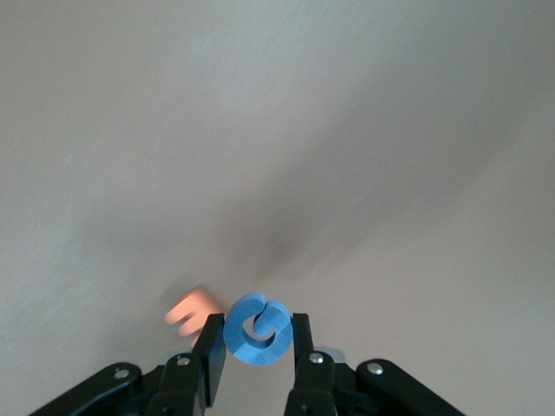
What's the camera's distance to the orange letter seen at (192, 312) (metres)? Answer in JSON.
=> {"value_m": 0.196}
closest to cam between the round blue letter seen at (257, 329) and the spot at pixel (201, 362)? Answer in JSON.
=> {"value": "spot at pixel (201, 362)"}
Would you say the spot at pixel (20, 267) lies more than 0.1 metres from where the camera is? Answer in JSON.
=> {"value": true}
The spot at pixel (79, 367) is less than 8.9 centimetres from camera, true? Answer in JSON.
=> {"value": false}
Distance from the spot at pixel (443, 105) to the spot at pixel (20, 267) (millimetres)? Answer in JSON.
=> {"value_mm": 263}
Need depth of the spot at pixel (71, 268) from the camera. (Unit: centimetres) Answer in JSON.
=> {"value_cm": 18.9}
